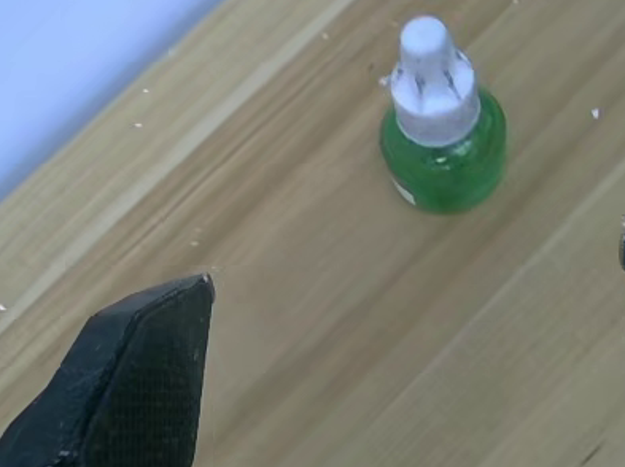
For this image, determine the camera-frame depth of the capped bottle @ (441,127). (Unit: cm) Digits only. 19.0
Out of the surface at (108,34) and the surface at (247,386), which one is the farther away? surface at (108,34)
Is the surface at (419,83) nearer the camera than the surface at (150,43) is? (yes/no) yes
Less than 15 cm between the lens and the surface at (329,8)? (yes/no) no
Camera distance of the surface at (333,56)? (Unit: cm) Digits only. 28.4
